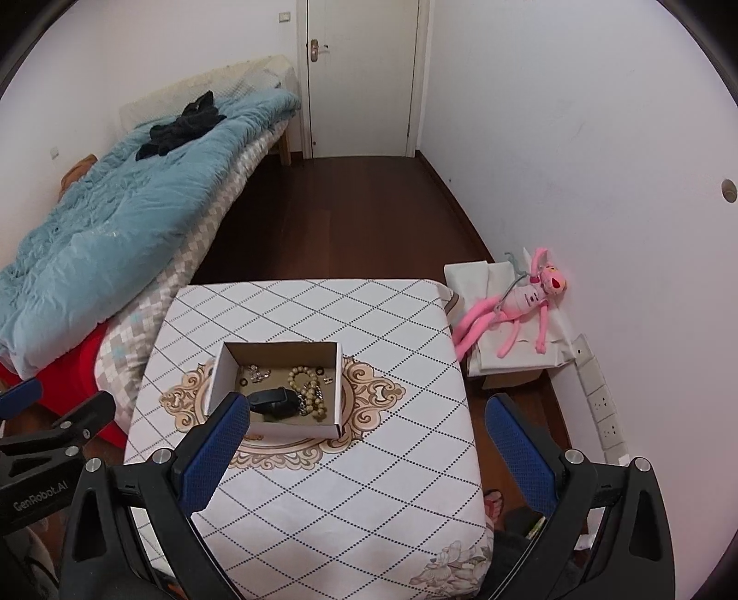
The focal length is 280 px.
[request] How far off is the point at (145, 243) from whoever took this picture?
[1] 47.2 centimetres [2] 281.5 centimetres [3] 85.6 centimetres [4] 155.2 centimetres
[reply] 1
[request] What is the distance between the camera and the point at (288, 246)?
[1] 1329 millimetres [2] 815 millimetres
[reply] 1
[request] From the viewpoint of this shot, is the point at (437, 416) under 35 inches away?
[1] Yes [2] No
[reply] 1
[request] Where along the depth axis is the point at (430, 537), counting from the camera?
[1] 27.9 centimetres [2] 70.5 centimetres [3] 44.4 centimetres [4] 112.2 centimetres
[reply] 1
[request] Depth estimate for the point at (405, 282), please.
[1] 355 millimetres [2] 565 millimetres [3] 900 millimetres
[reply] 2
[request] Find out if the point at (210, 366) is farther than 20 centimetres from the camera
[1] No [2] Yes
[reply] 2
